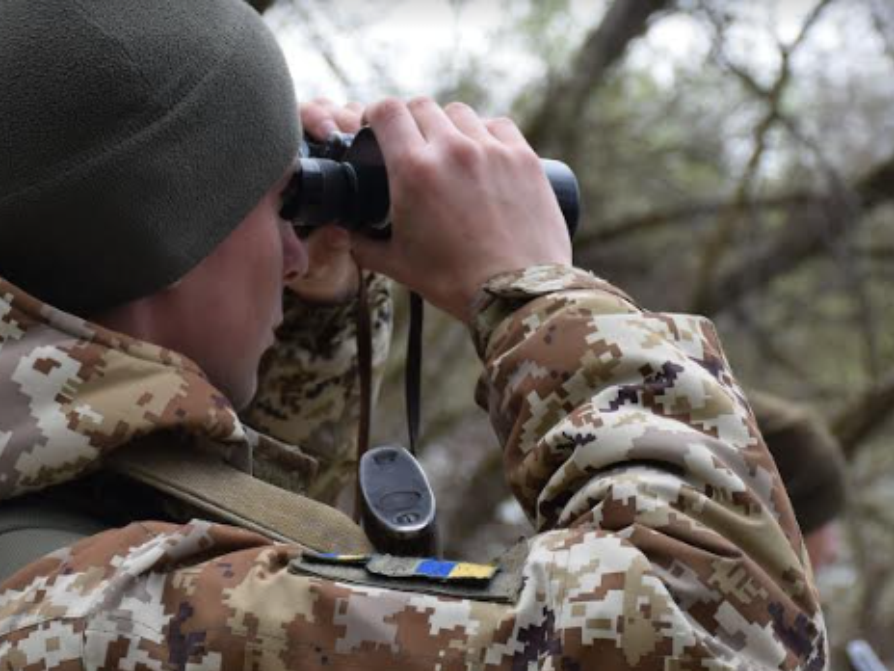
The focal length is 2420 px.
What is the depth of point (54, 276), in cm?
160.9
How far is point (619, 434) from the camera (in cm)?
150.0
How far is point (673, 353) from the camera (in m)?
1.541
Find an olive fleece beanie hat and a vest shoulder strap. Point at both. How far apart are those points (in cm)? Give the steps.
Olive fleece beanie hat: at (804, 459), depth ≈ 259.7 cm
Vest shoulder strap: at (237, 496), depth ≈ 155.5 cm
Difference across the image ≈ 52.4 cm
Depth difference = 259.7 - 155.5 = 104.2 cm
Total distance = √(difference across the image² + depth difference²) = √(52.4² + 104.2²) = 116.6 cm
